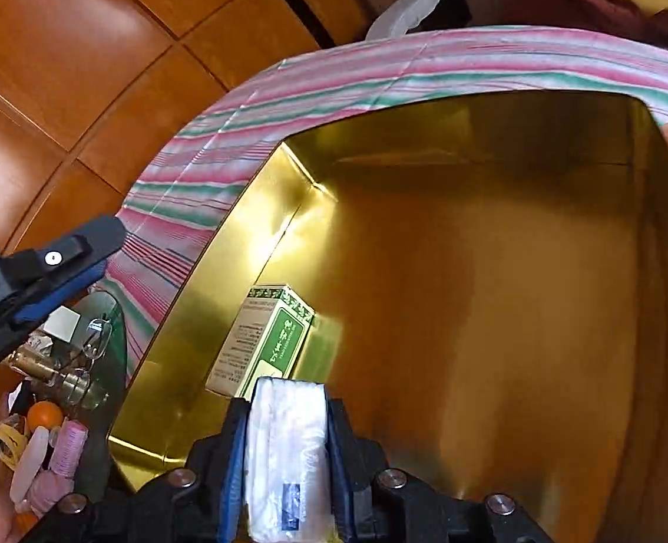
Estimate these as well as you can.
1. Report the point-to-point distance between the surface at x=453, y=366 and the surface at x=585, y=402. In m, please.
About 0.07 meters
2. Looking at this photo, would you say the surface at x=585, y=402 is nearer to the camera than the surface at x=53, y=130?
Yep
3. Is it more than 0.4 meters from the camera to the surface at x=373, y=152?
Nope
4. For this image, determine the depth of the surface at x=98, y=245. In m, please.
About 0.13 meters
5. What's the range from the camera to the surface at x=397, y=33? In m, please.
About 0.54 meters
